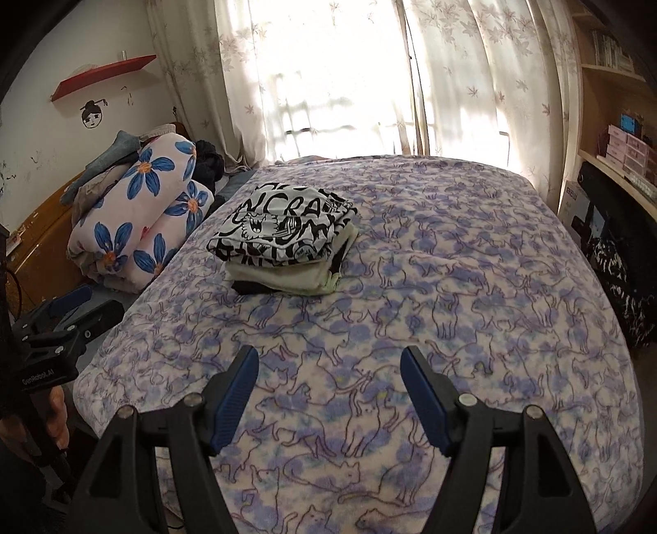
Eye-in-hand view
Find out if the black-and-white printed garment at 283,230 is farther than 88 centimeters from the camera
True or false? false
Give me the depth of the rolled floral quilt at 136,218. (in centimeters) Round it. 64 centimeters, roughly.
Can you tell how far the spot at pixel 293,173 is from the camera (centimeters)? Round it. It's about 118 centimeters away.
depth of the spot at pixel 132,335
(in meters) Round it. The depth is 0.57 meters.
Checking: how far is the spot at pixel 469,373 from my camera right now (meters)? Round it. It's roughly 0.38 meters from the lens.
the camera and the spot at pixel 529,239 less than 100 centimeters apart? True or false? true
